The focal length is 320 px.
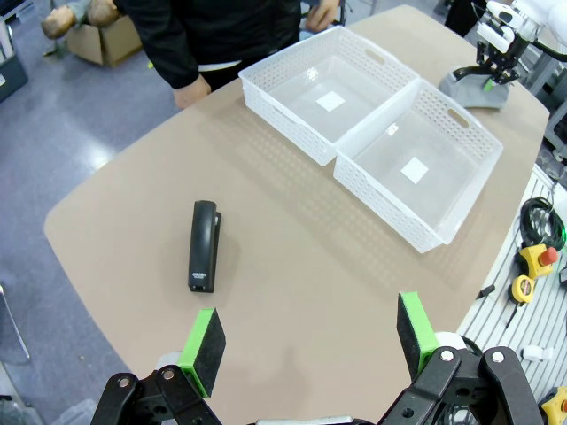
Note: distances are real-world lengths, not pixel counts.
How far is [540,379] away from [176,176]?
35.31 inches

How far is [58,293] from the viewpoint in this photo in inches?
48.28

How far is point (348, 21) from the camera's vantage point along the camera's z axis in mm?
2008

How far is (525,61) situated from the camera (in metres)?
2.186

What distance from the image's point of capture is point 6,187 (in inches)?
55.94

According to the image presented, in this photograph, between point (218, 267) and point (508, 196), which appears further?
point (508, 196)

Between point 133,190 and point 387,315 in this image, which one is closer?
point 387,315

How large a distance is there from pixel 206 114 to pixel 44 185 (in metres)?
1.507

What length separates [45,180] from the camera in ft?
4.807

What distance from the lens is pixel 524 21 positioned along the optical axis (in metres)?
0.443

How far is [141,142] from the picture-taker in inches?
20.22

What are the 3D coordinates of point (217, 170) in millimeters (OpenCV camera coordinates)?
(-107, -75, 505)

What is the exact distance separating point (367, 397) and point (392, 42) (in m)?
0.812

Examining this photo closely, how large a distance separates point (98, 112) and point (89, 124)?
0.340 feet

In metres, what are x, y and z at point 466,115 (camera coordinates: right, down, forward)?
(0.351, -0.197, 0.531)

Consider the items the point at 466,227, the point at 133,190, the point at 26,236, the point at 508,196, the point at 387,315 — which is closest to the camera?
the point at 387,315

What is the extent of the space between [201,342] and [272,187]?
15.85 inches

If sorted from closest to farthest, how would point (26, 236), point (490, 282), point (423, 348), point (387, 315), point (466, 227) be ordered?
point (423, 348) → point (387, 315) → point (466, 227) → point (490, 282) → point (26, 236)

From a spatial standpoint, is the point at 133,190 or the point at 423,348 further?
the point at 133,190

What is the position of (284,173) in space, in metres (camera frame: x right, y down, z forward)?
(0.001, -0.070, 0.513)

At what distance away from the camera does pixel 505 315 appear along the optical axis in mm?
582

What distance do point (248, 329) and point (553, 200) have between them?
92.2 cm

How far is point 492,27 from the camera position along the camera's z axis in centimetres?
47.8
